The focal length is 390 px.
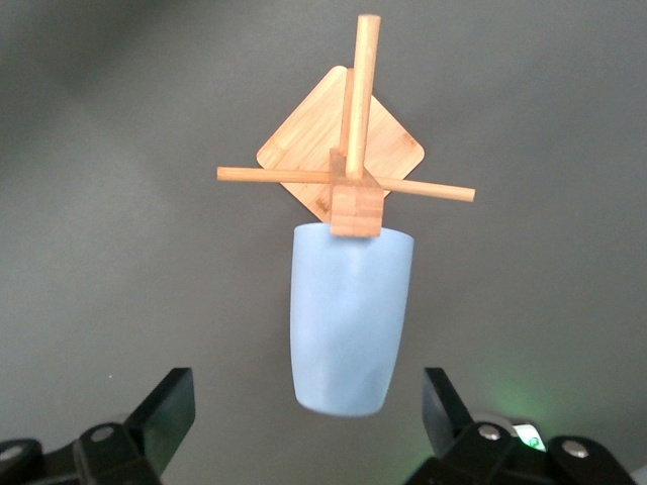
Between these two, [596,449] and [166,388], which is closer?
[596,449]

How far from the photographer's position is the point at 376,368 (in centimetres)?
22.7

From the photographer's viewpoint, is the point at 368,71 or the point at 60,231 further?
the point at 60,231

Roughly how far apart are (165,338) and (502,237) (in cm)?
52.2

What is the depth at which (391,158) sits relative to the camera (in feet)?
1.692

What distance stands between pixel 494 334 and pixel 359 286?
0.464 meters

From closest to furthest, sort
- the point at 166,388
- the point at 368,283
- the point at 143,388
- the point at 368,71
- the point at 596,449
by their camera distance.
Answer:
the point at 596,449
the point at 166,388
the point at 368,71
the point at 368,283
the point at 143,388

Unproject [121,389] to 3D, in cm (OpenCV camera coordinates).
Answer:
(-32.7, 23.3, 62.1)

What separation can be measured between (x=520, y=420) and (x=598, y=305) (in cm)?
22.5

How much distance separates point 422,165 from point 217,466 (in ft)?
1.953

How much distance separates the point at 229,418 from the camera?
0.636 m

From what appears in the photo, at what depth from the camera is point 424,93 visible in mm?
499

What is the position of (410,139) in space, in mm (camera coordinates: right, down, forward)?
(110, -136, 509)

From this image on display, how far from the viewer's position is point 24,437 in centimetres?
64.6

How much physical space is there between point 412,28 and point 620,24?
0.254 meters

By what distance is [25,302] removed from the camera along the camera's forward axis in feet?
1.900

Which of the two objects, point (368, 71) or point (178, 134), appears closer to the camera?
point (368, 71)

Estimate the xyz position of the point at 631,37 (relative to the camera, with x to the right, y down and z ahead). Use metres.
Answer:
(0.378, -0.256, 0.481)

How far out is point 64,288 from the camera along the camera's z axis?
0.573 m

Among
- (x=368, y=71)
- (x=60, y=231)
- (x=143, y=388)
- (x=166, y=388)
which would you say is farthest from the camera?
(x=143, y=388)

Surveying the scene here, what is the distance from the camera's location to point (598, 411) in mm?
633

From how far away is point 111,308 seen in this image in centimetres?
58.2

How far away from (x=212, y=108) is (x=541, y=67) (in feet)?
1.384
